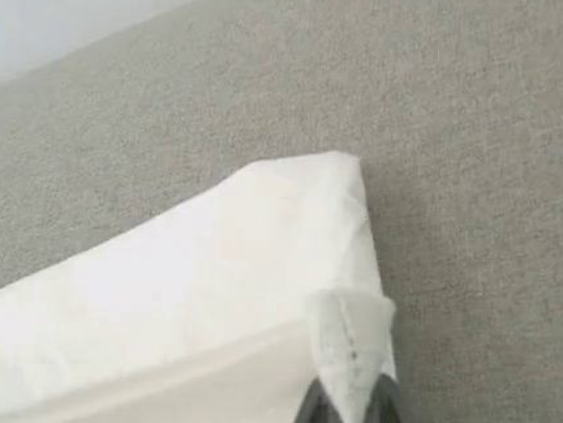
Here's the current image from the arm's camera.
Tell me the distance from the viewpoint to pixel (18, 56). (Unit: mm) About 643 millimetres.
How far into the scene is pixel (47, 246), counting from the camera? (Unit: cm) About 31.5 centimetres.
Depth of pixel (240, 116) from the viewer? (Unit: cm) About 30.7 centimetres.
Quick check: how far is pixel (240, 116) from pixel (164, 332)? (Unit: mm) About 121 millimetres.
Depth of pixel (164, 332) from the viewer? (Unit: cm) About 22.4 centimetres.
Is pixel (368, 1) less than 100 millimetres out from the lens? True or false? False.
